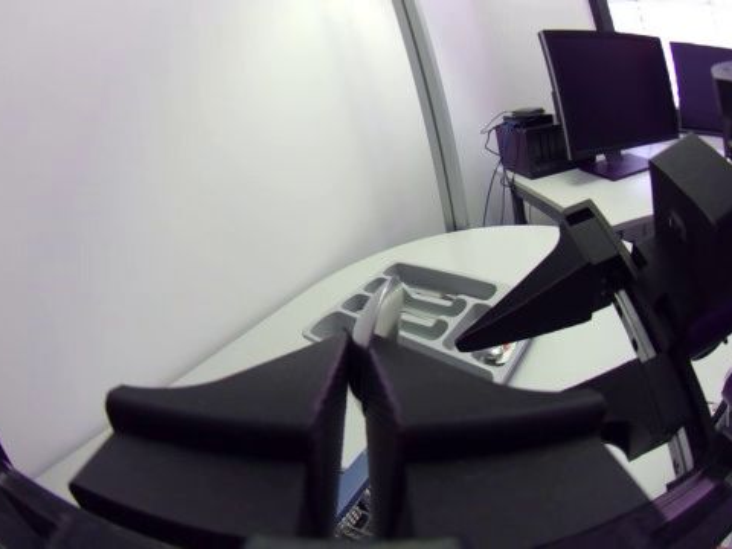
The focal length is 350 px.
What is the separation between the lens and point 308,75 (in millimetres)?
809

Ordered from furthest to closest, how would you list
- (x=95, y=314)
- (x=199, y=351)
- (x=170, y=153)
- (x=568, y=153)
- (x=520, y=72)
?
(x=520, y=72) > (x=568, y=153) > (x=199, y=351) > (x=170, y=153) > (x=95, y=314)

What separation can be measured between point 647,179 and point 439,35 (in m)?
1.043

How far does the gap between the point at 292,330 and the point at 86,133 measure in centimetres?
60.9

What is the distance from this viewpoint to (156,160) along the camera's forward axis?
23.14 inches

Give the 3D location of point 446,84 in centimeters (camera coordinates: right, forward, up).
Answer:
(34.8, 128.3, 79.9)

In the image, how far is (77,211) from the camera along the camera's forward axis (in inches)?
18.97

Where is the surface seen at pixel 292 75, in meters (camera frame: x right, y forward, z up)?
(-0.190, 0.774, 0.513)

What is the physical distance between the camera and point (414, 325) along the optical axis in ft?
2.055

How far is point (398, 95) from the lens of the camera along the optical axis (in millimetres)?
1060

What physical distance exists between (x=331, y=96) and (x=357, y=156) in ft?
0.640

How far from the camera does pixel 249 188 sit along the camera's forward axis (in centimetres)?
75.8

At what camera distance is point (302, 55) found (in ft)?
2.569

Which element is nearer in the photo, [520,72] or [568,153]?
[568,153]

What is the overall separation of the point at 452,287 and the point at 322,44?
74.6 cm

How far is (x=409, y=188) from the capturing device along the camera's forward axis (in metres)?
1.168

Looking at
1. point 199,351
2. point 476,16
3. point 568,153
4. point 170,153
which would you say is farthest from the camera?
point 476,16

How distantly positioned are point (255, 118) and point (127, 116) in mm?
310

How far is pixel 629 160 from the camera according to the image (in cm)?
107.3

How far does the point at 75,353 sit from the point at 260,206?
21.57 inches

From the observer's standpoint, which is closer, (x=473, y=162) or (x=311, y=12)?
(x=311, y=12)

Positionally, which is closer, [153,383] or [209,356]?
[153,383]

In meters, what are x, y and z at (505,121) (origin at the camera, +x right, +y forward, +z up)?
(0.577, 1.231, 0.614)
